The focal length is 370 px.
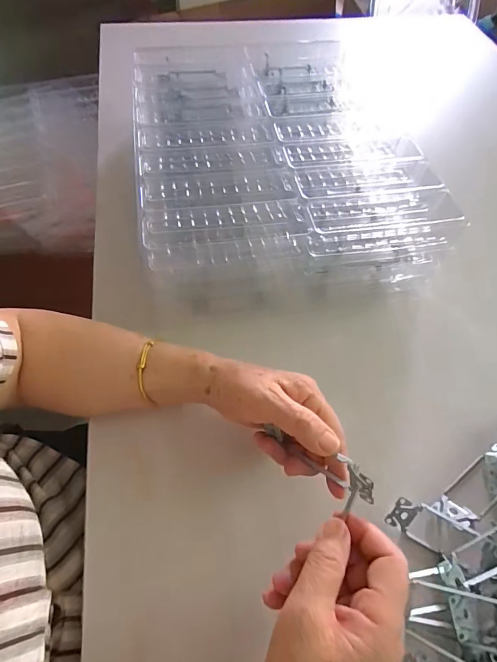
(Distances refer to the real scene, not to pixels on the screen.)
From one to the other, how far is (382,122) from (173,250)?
3.166ft

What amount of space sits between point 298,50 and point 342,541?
665mm

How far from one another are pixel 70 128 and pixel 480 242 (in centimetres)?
109.1

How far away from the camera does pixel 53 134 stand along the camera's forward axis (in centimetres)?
78.9

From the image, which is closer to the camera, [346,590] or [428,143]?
[346,590]

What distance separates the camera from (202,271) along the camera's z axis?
1.298 ft

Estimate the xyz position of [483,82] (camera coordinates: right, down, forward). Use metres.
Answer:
(0.551, -0.585, 0.863)

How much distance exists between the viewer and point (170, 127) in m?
0.487

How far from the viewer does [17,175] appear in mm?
708

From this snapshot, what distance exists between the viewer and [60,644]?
1.007ft

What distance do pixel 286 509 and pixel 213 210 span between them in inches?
12.14

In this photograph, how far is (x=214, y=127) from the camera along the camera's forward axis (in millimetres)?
491

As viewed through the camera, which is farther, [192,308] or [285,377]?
[192,308]

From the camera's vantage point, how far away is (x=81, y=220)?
803mm

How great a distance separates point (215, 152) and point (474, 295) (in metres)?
0.948

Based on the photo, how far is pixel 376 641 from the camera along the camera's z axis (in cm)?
21.6

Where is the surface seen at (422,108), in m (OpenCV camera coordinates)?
(0.472, -0.605, 1.000)

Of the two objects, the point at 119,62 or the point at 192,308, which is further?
the point at 119,62

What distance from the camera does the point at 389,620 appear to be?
22.2 cm

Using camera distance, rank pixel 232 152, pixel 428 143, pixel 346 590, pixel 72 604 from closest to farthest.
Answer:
pixel 346 590
pixel 72 604
pixel 232 152
pixel 428 143

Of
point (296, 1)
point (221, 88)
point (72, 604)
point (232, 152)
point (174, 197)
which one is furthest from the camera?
point (296, 1)

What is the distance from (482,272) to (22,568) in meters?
1.203

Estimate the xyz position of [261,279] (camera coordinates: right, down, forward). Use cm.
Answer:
(1.4, -5.8, 41.6)
